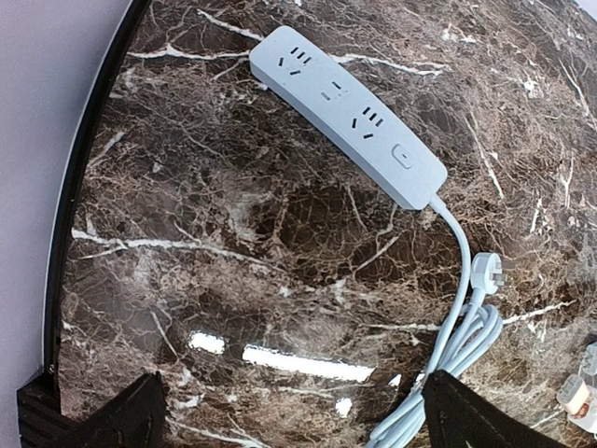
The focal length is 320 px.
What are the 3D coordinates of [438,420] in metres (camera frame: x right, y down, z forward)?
(0.046, 0.061, 0.080)

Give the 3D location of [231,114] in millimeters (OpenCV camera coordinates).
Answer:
(-46, -86, 238)

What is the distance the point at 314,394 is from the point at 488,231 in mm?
214

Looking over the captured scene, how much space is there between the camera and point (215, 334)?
9.43 inches

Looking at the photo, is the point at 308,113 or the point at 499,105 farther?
the point at 499,105

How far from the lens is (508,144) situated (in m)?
0.260

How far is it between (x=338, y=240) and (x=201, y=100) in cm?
15.5

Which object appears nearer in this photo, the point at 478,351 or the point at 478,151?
the point at 478,351

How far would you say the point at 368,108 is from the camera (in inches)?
8.61

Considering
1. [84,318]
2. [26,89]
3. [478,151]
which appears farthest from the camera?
[478,151]

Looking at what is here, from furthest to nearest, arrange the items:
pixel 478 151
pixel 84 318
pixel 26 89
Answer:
pixel 478 151 → pixel 84 318 → pixel 26 89

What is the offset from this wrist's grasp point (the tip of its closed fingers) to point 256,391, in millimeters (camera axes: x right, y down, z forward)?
(-31, 85, 151)

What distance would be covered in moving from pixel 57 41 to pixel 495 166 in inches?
16.24

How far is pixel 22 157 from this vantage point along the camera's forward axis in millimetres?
200

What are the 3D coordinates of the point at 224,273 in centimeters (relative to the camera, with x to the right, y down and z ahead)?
(-5.1, 3.7, 24.0)

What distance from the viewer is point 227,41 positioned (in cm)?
23.6

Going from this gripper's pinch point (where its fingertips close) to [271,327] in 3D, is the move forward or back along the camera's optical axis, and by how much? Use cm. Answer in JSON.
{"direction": "forward", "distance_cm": 15.1}

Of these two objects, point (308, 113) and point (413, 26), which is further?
point (413, 26)

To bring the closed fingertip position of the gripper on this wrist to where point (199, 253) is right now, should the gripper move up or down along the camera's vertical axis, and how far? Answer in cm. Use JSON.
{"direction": "up", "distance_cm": 3.2}

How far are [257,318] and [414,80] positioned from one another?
0.242m

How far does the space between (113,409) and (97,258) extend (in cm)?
20.0

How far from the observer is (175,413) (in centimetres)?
23.7

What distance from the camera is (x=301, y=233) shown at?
0.244 metres

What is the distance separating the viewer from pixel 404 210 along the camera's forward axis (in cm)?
25.1

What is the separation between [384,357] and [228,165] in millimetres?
205

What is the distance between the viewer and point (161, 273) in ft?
0.772

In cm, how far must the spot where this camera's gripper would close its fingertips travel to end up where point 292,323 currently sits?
15.4
